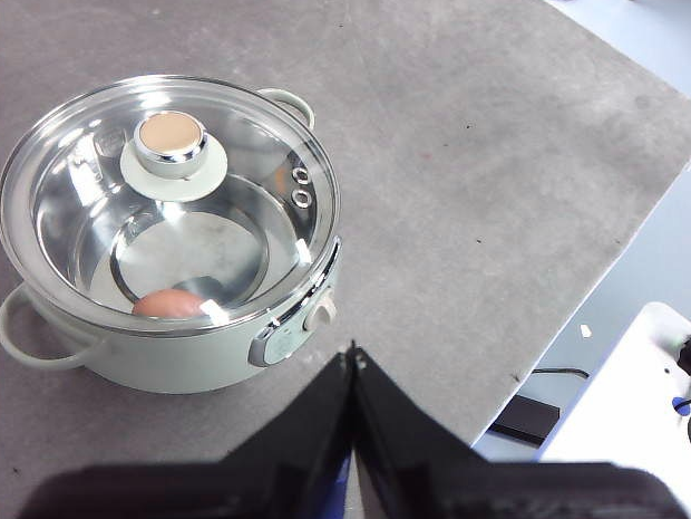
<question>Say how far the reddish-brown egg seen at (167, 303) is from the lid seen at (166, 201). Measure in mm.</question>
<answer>70</answer>
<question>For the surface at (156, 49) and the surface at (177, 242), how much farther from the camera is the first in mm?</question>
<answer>197</answer>
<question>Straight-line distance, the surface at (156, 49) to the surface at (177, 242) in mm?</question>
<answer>331</answer>
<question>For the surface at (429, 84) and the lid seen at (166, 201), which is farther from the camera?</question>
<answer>surface at (429, 84)</answer>
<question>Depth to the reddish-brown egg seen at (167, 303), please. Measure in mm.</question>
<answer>350</answer>
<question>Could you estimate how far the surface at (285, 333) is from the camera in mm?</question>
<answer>387</answer>
